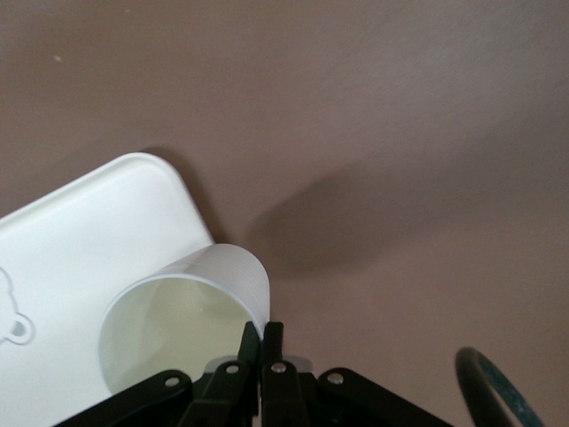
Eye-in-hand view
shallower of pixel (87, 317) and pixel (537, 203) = pixel (537, 203)
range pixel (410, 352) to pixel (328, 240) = 115 mm
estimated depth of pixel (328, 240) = 262 mm
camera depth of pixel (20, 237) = 274 mm
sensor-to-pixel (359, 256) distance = 263 mm
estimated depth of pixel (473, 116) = 236 mm
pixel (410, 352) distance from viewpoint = 277 mm
